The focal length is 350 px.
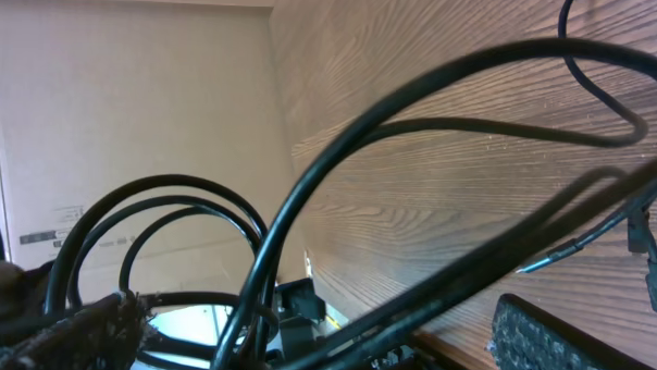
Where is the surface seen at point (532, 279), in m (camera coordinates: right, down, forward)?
(0.196, 0.090, 0.341)

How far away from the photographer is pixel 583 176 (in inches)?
11.09

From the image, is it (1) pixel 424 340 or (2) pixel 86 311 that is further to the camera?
(1) pixel 424 340

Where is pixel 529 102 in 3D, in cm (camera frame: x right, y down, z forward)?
(17.8, -7.3, 31.2)

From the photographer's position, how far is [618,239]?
0.267m

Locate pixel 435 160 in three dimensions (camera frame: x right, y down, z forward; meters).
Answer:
(0.133, -0.031, 0.441)

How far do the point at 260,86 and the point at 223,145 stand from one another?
0.200 metres

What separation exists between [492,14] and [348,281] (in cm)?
57.7

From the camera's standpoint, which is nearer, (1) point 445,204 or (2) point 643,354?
(2) point 643,354

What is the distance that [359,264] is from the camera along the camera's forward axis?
70.0 centimetres

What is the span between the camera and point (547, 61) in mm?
291

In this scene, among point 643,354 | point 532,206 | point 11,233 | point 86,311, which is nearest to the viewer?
point 86,311

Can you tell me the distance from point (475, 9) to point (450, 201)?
210 millimetres

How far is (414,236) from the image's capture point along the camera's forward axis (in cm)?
51.0

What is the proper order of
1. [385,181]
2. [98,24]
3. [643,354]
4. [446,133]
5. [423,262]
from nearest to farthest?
[643,354], [446,133], [423,262], [385,181], [98,24]

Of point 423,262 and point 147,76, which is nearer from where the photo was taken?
point 423,262

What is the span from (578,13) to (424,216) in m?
0.281

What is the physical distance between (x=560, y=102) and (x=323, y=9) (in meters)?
0.496

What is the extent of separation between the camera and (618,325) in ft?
0.910

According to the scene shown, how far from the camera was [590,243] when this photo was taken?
0.284 meters

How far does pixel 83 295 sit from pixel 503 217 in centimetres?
89.2

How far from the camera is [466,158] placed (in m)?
0.393

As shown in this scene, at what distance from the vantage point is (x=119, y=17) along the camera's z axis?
839mm
